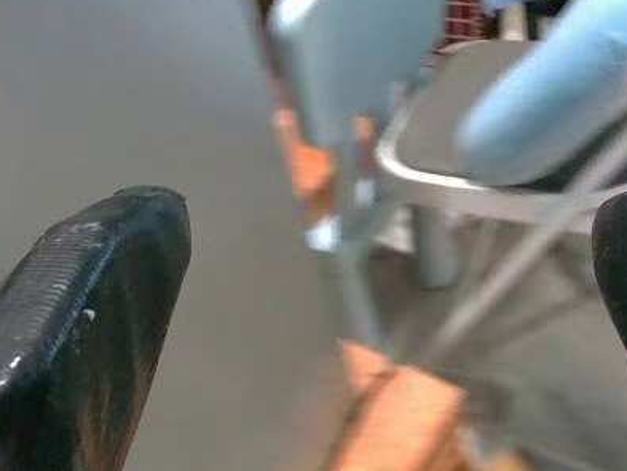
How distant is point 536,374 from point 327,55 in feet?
1.902

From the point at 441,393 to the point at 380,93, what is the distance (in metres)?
0.375

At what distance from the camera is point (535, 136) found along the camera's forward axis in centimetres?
57.3

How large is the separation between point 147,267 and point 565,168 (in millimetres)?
630

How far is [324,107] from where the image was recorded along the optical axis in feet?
2.325

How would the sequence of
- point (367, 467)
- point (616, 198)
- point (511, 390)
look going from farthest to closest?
point (511, 390) → point (367, 467) → point (616, 198)

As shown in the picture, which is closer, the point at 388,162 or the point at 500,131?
the point at 500,131

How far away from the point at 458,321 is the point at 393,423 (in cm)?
15.5

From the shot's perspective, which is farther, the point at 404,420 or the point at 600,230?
the point at 404,420

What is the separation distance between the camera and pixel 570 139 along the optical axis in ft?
1.856

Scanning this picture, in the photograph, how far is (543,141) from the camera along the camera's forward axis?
0.573 m

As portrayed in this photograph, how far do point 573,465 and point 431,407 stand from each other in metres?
0.246

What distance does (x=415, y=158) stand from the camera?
767 mm

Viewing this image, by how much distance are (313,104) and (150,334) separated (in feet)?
2.025

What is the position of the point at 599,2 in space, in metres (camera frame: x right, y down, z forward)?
(0.239, -0.195, 0.516)

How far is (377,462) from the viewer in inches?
28.80

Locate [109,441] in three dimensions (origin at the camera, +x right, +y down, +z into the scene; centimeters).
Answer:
(-2.3, 2.3, 7.7)

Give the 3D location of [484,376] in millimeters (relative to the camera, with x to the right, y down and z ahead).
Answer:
(256, 209, 979)

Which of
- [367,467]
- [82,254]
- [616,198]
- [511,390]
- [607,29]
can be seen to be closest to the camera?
[82,254]

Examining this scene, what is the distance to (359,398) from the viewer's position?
78.1 centimetres

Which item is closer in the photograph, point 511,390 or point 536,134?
point 536,134

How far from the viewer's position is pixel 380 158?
78.4 cm

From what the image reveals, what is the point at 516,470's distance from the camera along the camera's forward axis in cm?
81.5
